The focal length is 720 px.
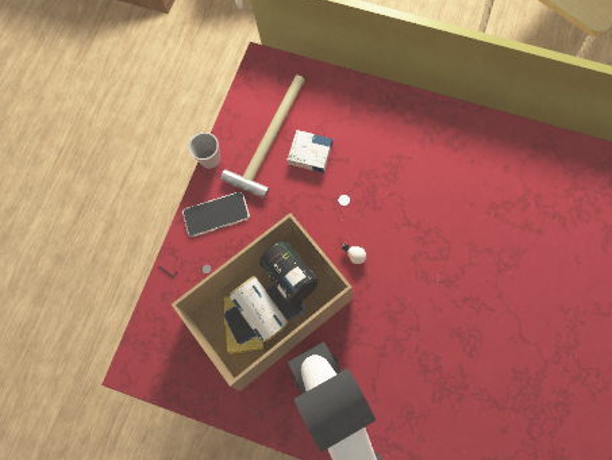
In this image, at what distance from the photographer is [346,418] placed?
911mm

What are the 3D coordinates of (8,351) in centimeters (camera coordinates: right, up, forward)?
(-102.1, -41.3, 252.6)

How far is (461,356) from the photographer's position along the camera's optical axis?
1.491 m

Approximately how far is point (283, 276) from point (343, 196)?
0.909 ft

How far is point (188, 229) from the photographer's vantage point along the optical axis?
5.263ft

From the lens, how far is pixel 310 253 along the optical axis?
1.573 m

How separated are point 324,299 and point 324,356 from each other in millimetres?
182

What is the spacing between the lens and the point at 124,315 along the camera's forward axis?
253.2cm

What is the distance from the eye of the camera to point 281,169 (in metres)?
1.638

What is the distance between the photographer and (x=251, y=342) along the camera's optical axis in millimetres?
1488

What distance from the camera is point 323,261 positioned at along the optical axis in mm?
1494

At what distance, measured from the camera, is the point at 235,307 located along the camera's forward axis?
1.494 metres

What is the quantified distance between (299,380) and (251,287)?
208 millimetres

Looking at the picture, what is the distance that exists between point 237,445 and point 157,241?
0.757 m

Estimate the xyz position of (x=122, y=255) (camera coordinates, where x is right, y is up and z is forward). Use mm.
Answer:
(-658, -88, 2596)

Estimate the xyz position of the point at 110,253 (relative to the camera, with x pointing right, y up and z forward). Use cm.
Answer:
(-70.3, -8.3, 260.1)
